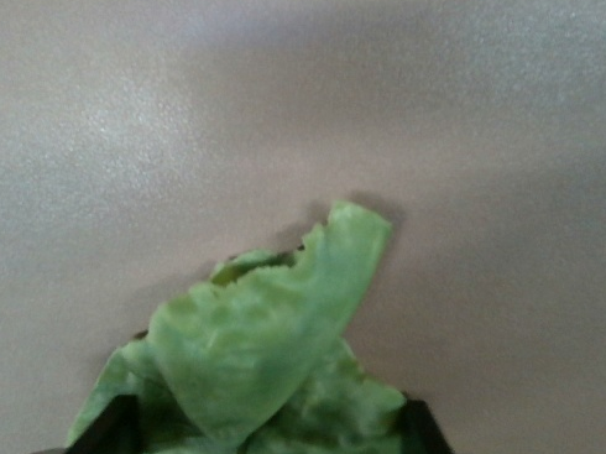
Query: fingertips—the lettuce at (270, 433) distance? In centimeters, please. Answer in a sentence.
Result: The gap between the jaw tips and the lettuce at (270, 433) is about 2.6 centimeters.
